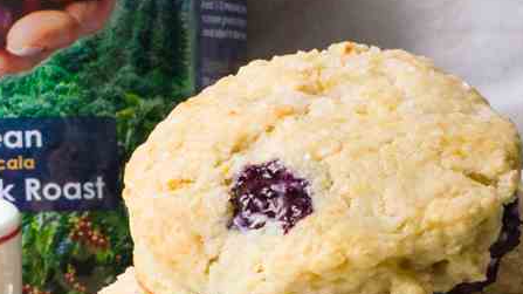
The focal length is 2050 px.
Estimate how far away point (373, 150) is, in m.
0.42
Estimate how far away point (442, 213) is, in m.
0.41
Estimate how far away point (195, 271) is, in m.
0.42
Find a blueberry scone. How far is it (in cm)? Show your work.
Location: (324, 202)
Endpoints: (135, 240), (521, 159)
Apparent size = sqrt((521 - 135)**2 + (240 - 159)**2) = 394 px
True size ~ 8.1 cm
Distance = focal length * true size / apparent size = 2050 * 8.1 / 394 = 42.1 cm
